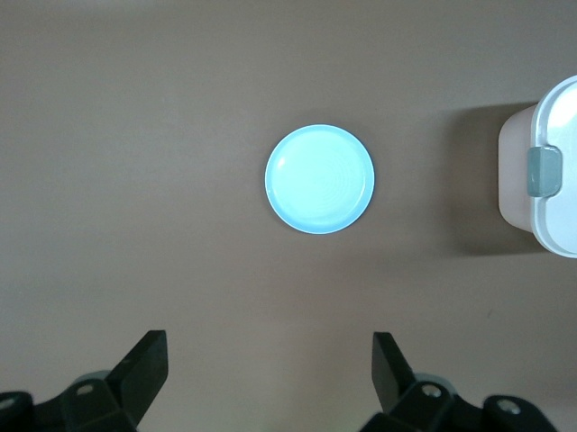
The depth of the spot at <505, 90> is 58.3cm.
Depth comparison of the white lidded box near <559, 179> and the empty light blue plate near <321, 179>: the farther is the empty light blue plate.
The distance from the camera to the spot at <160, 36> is 59.4cm.
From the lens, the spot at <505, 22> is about 57.0cm away.
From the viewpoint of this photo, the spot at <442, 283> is 63.1cm away.
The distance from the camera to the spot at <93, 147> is 62.3cm.
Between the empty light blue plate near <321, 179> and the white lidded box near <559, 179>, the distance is 33.5cm.
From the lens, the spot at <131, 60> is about 60.1cm away.
